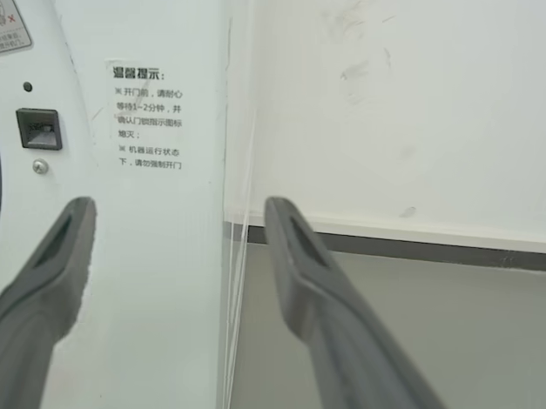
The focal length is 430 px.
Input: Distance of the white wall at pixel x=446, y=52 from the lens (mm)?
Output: About 755 mm from the camera.
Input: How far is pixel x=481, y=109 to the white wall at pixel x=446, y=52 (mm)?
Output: Somewhere around 116 mm.
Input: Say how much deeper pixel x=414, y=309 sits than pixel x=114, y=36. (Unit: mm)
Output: Around 665 mm deeper.
